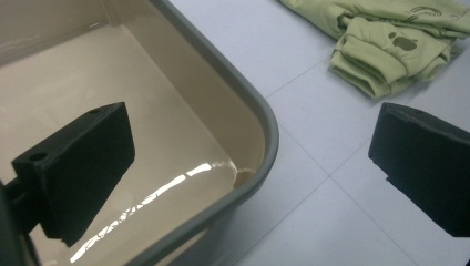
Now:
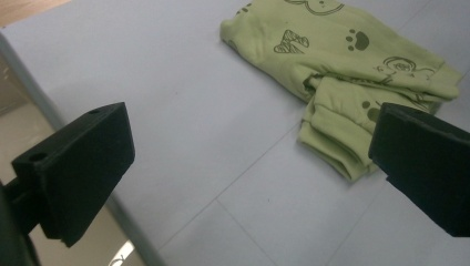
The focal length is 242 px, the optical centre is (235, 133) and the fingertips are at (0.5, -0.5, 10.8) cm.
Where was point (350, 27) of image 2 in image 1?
out of view
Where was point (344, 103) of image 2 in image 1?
[372, 34]
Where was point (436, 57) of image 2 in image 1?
[461, 5]
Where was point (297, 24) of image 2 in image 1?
out of view
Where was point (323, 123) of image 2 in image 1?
[352, 49]
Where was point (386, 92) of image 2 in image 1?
[411, 29]
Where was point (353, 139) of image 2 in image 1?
[379, 61]
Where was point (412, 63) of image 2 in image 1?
[438, 12]
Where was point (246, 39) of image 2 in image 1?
out of view
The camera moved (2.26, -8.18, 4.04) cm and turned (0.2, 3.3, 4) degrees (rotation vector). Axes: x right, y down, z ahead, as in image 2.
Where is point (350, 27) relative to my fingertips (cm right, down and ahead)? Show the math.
Same point in image 1: out of view, so can't triangulate
Estimated depth ≈ 26.3 cm
Right of the camera ≈ 12.7 cm
Down from the camera ≈ -11.7 cm
From the fingertips = (right, down, depth) - fingertips = (12.7, -11.7, 26.3) - (0.5, -0.5, 10.8) = (12.2, -11.2, 15.5) cm
Between the fingers? no
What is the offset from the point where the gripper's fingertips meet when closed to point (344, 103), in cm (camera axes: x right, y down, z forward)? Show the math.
Same point in image 1: (372, 34)
Lens distortion: small
With the camera's turn undone = (372, 34) rotated by (-0.2, -3.3, -4) degrees = (347, 29)
Disparity in y = 29 - 103 = -74 px
Pixels from centre = 29 - 133 = -104 px
Depth = (focal length * move down - pixels from centre * move ahead) / disparity = (242 * (-8.18) - (-104) * 4.04) / (-74) = (-1979.56 - (-420.16)) / (-74) = -1559.4 / (-74) = 21.1 cm
Right of the camera = (x - centre x) * depth / focal length = (344 - 235) * 21.1 / 242 = 9.5 cm
Down from the camera = (y - centre y) * depth / focal length = (103 - 133) * 21.1 / 242 = -2.6 cm
From the fingertips = (right, down, depth) - fingertips = (9.5, -2.6, 21.1) - (0.5, -0.5, 10.8) = (9.0, -2.1, 10.3) cm
Between the fingers? no
